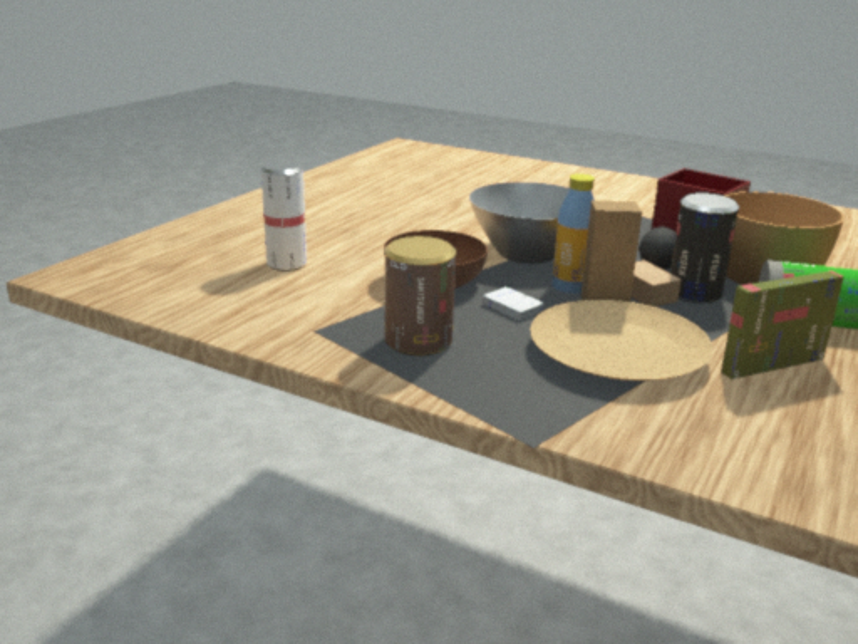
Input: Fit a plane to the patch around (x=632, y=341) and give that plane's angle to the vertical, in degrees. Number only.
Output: 90
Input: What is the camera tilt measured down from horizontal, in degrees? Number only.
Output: 25
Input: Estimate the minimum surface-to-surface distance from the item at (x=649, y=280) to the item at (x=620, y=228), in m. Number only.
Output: 0.01
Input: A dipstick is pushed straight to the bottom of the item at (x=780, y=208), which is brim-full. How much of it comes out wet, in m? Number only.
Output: 0.09
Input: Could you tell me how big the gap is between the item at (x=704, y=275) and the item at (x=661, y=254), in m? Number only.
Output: 0.03
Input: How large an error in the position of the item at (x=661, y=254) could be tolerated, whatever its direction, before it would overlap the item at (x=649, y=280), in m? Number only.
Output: 0.03
